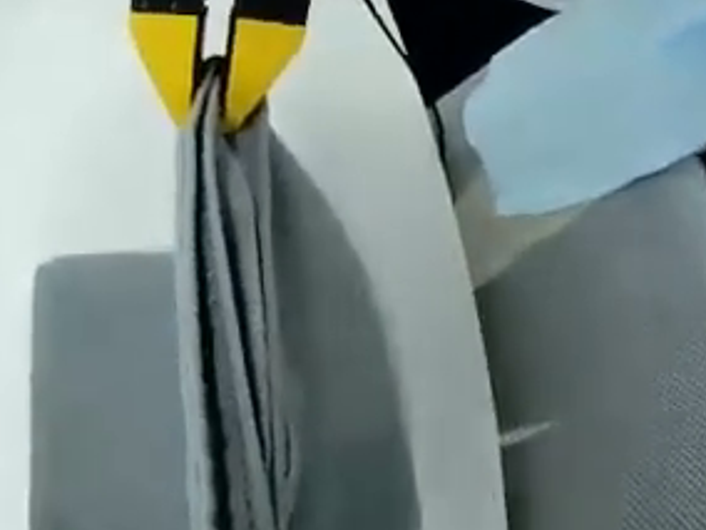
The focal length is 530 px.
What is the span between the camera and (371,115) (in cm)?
42.5

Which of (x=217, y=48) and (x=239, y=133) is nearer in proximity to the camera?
(x=239, y=133)

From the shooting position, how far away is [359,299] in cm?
32.4

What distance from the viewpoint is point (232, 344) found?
0.125 m

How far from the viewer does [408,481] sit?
0.903 ft

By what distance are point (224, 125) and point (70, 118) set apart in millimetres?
230

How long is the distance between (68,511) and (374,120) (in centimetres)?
35.4

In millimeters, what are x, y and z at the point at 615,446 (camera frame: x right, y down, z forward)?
(165, 103, 281)

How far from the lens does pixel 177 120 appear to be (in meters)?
0.157

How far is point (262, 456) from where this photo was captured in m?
0.112

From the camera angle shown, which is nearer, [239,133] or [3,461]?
[239,133]

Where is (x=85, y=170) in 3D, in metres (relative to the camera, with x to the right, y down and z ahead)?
(-0.168, -0.066, 0.305)

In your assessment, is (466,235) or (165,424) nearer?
(165,424)

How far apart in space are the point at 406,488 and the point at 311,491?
5.6cm

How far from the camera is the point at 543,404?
1.071 ft

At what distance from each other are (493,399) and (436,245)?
11.5 cm

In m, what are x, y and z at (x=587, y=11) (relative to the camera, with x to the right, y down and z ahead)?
(0.180, -0.194, 0.337)

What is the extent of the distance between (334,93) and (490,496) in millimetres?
325

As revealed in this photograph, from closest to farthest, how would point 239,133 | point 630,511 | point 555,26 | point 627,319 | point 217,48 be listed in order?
1. point 239,133
2. point 630,511
3. point 627,319
4. point 555,26
5. point 217,48

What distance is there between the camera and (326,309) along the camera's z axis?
12.32 inches

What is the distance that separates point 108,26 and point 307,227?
10.15 inches

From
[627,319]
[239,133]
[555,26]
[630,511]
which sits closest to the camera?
[239,133]

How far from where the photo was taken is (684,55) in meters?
0.272
